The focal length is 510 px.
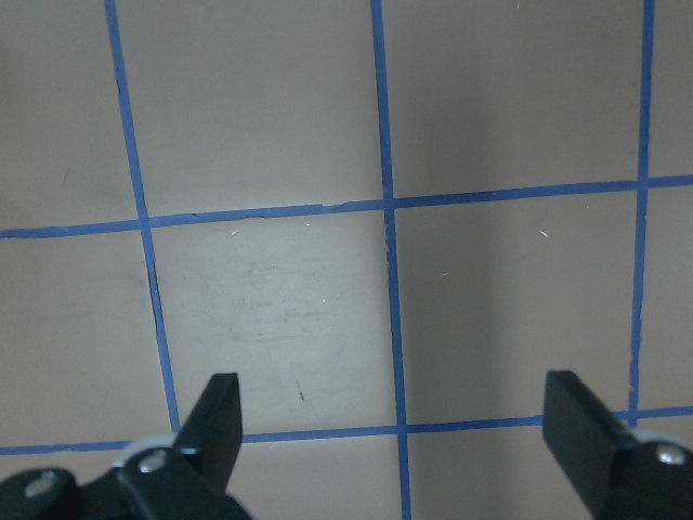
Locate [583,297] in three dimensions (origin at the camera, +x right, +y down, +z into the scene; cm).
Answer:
(22.5, 3.9, 50.1)

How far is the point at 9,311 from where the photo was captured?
20.33 inches

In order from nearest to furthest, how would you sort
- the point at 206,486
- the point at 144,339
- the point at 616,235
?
1. the point at 206,486
2. the point at 616,235
3. the point at 144,339

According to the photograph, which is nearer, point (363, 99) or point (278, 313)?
point (363, 99)

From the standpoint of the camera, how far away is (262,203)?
19.25 inches

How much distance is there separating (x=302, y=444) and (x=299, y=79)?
14.59 inches

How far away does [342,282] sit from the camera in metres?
0.50

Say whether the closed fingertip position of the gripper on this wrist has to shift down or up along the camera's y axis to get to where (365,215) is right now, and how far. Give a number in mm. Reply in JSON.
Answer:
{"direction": "up", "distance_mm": 81}

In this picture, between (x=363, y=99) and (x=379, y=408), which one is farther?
(x=379, y=408)

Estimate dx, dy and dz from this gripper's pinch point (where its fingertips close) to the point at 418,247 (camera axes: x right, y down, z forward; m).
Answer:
(0.050, -0.049, 0.335)

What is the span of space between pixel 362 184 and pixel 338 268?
8.5cm

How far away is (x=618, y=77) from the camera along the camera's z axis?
459mm

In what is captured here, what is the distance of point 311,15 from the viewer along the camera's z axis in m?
0.45

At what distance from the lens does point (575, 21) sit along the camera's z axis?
45.0 centimetres

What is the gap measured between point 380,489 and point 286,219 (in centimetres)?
30.8

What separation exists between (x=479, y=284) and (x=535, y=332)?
77 mm

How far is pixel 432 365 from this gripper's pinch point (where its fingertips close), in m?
0.37

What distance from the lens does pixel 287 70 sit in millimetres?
464

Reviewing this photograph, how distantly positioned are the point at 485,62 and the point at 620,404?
371 mm

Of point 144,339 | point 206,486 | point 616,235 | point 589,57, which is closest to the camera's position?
point 206,486

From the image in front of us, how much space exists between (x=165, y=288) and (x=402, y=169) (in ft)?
0.86

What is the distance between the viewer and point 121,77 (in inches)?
18.42

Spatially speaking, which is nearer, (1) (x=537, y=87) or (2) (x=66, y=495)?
(2) (x=66, y=495)

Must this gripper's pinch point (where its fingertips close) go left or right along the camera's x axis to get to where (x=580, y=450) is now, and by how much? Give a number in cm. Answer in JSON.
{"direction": "right", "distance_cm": 4.2}

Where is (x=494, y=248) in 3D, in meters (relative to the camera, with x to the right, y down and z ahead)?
(0.135, -0.010, 0.493)

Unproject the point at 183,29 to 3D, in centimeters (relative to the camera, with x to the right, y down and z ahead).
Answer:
(-15.6, -20.7, 45.8)

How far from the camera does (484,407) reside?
0.53 m
